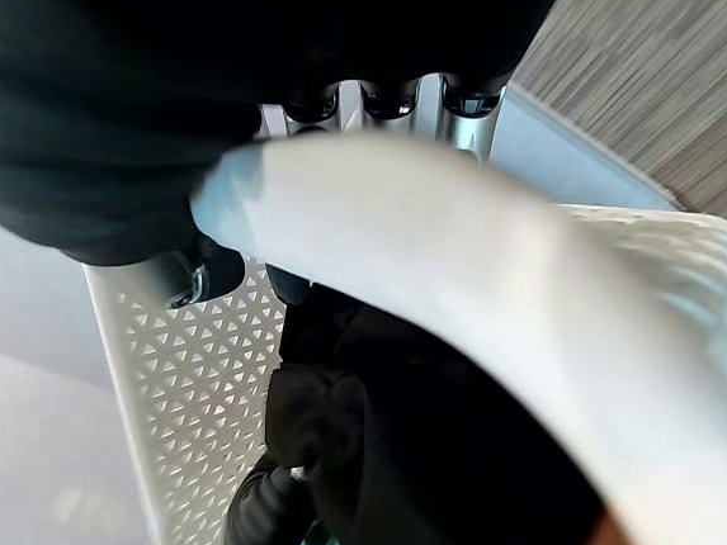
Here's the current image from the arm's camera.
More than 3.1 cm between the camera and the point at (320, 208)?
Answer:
Yes
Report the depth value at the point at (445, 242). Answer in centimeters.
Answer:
Approximately 7.3 cm
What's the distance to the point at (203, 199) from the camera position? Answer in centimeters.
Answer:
Approximately 8.5 cm
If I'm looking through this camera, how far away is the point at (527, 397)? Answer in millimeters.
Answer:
Approximately 71 mm
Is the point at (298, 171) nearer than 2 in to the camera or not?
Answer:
No
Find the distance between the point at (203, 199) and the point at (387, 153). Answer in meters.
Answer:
Approximately 0.043 m
